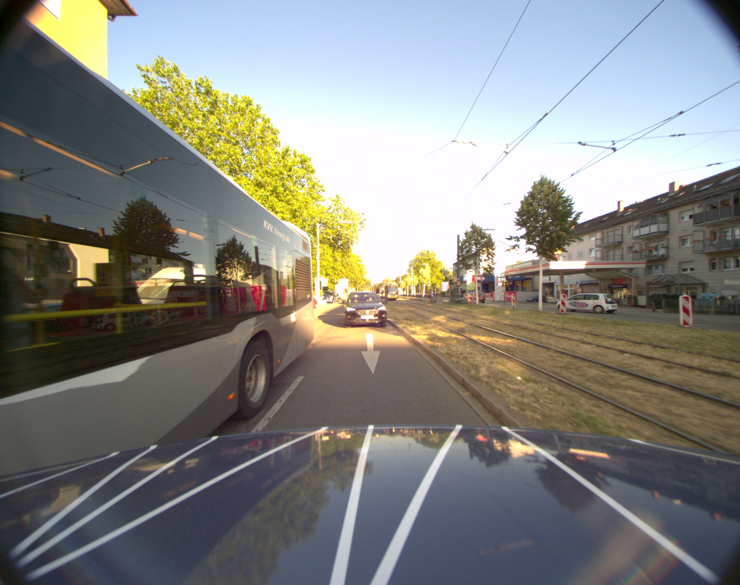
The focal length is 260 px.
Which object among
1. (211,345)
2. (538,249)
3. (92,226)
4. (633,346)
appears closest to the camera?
(211,345)

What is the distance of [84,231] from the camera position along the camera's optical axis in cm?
314

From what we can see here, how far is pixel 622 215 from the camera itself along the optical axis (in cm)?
3970

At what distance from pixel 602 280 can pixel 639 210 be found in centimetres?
1041

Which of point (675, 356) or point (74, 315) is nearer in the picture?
point (74, 315)

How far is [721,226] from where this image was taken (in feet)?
86.4

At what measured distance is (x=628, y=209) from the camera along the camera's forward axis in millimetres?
40662

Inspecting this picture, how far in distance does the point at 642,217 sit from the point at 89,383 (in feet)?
162

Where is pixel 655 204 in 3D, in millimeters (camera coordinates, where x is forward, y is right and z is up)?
(35131, 38449, 12239)

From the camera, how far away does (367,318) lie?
11.3m

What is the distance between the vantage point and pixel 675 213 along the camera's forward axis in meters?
30.4

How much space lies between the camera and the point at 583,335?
9.78 meters

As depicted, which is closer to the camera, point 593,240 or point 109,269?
point 109,269

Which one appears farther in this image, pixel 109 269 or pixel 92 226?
pixel 109 269

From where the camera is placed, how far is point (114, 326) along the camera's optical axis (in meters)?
2.33

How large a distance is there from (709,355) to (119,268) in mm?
12867

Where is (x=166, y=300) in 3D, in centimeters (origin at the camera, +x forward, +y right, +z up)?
(480, -380, -10)

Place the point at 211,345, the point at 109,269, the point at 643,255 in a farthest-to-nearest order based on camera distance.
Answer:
the point at 643,255, the point at 109,269, the point at 211,345

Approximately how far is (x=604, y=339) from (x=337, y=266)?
60750mm

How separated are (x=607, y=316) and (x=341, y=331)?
19.1 metres

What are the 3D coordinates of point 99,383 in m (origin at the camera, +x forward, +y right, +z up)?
(1.44, -1.50, -0.48)

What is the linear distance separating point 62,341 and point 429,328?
10.5 m

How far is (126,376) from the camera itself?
5.24 feet
